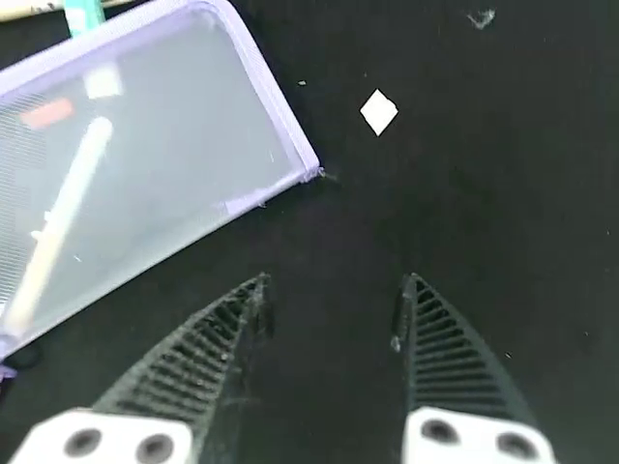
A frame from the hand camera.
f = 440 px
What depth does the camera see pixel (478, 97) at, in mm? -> 313 mm
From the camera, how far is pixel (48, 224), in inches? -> 9.9 in
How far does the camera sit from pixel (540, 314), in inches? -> 12.6 in
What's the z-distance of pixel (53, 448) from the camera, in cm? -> 7.1 cm
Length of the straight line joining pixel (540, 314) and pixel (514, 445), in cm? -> 28.5 cm
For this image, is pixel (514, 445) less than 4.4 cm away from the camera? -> No
